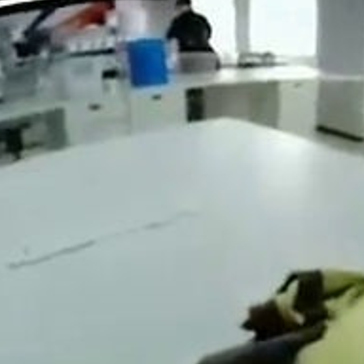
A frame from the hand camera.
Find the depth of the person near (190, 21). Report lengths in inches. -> The range from the camera to the person near (190, 21) is 174.3 in.
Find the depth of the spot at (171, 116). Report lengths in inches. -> The range from the camera to the spot at (171, 116) is 103.0 in.
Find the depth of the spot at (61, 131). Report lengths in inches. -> The range from the camera to the spot at (61, 131) is 96.7 in.
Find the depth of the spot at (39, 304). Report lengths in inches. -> The range from the camera to the spot at (39, 304) is 16.0 in.
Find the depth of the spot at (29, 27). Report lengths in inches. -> The range from the camera to the spot at (29, 27) is 232.7 in.
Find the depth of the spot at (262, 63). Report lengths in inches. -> The range from the camera to the spot at (262, 63) is 183.1 in.
